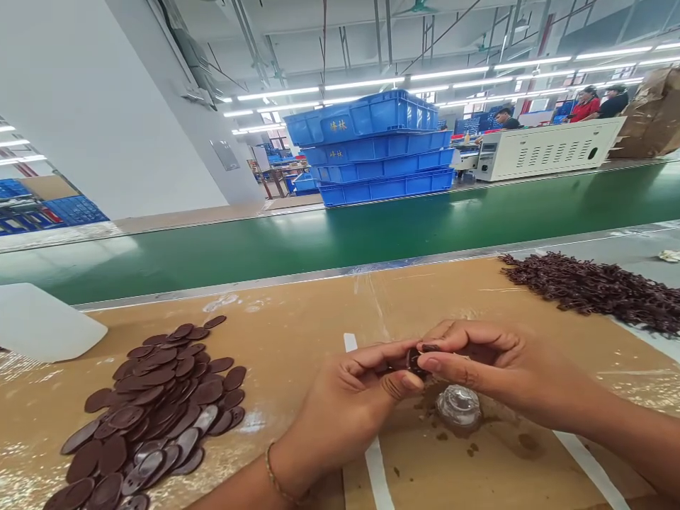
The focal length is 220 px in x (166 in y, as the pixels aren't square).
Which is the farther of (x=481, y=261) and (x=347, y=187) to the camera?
(x=347, y=187)

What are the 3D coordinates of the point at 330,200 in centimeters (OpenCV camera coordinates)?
(-3.9, -32.1, 99.4)

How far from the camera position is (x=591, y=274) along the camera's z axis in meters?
0.308

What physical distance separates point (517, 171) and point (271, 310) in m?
1.276

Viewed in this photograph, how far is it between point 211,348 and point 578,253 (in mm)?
685

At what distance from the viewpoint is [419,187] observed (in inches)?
38.47

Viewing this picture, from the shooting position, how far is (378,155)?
777 millimetres

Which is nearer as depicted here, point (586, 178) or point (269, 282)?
point (269, 282)

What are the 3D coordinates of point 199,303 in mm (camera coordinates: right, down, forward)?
(-277, 127, 459)

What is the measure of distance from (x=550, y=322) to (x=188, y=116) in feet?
5.868

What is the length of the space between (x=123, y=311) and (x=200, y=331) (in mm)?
225

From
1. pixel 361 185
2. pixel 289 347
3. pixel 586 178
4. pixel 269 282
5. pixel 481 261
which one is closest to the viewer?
pixel 289 347

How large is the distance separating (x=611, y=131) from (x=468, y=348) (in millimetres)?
1515

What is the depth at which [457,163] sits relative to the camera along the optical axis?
3.647ft

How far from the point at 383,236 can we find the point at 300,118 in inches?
30.92

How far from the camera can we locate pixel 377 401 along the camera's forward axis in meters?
0.152

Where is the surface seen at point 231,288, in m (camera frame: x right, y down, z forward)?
(-0.232, 0.096, 0.493)

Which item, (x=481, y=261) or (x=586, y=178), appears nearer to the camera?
(x=481, y=261)

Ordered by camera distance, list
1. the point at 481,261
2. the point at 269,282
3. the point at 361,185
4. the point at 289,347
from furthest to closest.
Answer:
the point at 361,185
the point at 269,282
the point at 481,261
the point at 289,347

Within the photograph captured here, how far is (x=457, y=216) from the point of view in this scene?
1.203m

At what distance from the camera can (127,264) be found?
168.6cm

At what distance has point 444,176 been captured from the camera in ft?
3.157

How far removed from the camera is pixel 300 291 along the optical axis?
1.416ft
